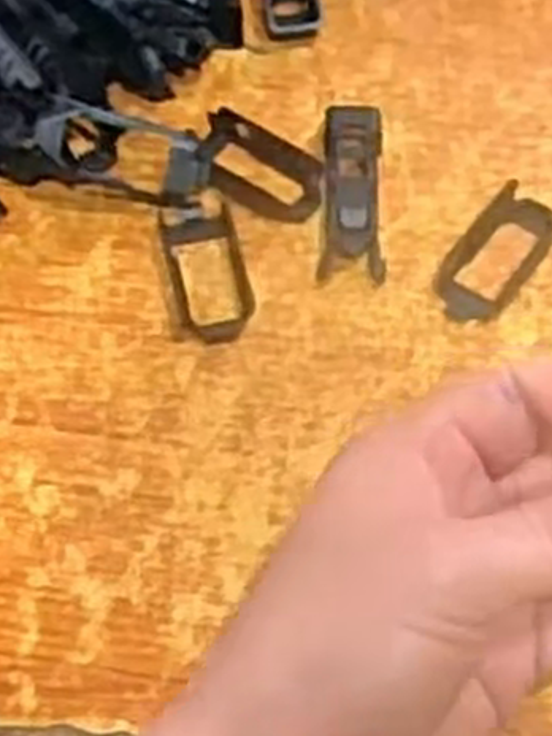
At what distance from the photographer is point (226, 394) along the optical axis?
37.2 cm

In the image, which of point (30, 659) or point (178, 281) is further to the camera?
point (178, 281)

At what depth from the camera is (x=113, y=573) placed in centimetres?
33.9

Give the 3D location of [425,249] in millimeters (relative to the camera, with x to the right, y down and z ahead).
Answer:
(48, -37, 399)

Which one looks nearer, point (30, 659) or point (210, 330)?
point (30, 659)

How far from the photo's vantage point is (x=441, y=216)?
16.00 inches

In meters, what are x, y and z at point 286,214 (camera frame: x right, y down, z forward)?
(0.004, -0.048, 0.407)

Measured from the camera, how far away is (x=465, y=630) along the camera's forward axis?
0.806ft

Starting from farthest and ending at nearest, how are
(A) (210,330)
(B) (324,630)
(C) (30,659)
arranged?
(A) (210,330) → (C) (30,659) → (B) (324,630)

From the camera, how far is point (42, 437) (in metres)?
0.37

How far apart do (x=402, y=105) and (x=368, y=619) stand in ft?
0.78

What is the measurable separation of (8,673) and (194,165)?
0.17 meters

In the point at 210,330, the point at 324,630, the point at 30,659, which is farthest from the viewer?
the point at 210,330

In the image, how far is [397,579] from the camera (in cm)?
24.9

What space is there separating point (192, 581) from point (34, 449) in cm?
6.3

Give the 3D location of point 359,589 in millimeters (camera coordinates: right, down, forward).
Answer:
(17, 45, 248)

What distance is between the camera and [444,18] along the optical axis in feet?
1.51

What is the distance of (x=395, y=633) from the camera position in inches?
9.51

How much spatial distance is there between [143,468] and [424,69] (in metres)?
0.18

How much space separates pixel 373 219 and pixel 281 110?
0.208ft

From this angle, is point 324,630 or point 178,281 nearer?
point 324,630

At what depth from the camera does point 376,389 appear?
14.59 inches
